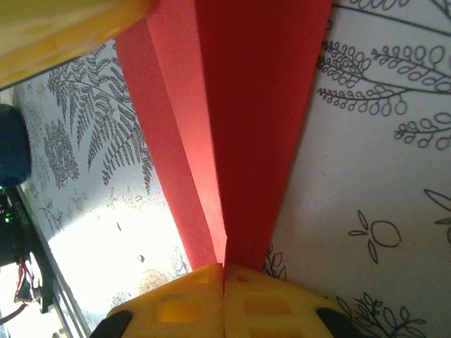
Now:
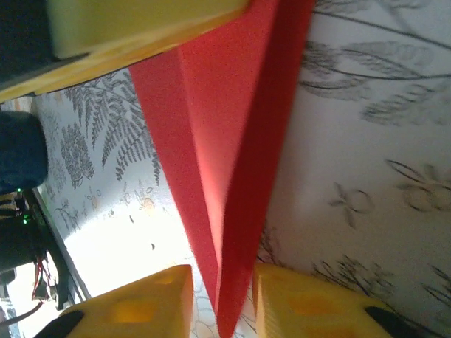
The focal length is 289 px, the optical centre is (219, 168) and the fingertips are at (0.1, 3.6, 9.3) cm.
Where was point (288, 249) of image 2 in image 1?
[295, 277]
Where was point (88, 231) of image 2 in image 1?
[73, 234]
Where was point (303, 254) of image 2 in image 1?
[313, 285]
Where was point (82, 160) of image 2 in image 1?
[66, 160]
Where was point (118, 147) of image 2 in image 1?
[105, 149]
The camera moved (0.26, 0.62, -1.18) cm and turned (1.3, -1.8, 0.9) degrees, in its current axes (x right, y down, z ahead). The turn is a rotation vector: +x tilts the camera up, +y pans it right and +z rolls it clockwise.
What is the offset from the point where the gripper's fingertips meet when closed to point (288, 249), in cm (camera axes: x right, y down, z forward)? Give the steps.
Match in image 1: (295, 277)
Lens distortion: small
Corrected for the turn = (295, 277) rotated by (-1.3, 1.8, -0.9) degrees = (307, 284)
Disparity in y = 284 − 249 = 35 px
Pixels from centre = 284 − 168 = 116 px
Depth = (focal length × move down − pixels from centre × move ahead) ÷ disparity = (289 × 0.62 − 116 × (-1.18)) ÷ 35 = (179.18 − (-136.88)) ÷ 35 = 316.06 ÷ 35 = 9.0 cm
Right of the camera = (x − centre x) × depth ÷ focal length = (288 − 219) × 9.0 ÷ 289 = 2.1 cm
Down from the camera = (y − centre y) × depth ÷ focal length = (249 − 168) × 9.0 ÷ 289 = 2.5 cm
Offset = (right, down, depth) − fingertips = (2.1, 2.5, 9.0) − (0.1, 3.6, 9.3) = (2.0, -1.1, -0.3) cm
Between the fingers? maybe
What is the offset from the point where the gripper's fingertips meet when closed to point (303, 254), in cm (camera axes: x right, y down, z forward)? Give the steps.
Match in image 1: (313, 285)
Lens distortion: small
Corrected for the turn = (313, 285) rotated by (-1.3, 1.8, -0.9) degrees = (326, 292)
Disparity in y = 292 − 254 = 38 px
Pixels from centre = 292 − 168 = 124 px
Depth = (focal length × move down − pixels from centre × move ahead) ÷ disparity = (289 × 0.62 − 124 × (-1.18)) ÷ 38 = (179.18 − (-146.32)) ÷ 38 = 325.5 ÷ 38 = 8.6 cm
Right of the camera = (x − centre x) × depth ÷ focal length = (303 − 219) × 8.6 ÷ 289 = 2.5 cm
Down from the camera = (y − centre y) × depth ÷ focal length = (254 − 168) × 8.6 ÷ 289 = 2.6 cm
Offset = (right, down, depth) − fingertips = (2.5, 2.6, 8.6) − (0.1, 3.6, 9.3) = (2.4, -1.0, -0.7) cm
Between the fingers? maybe
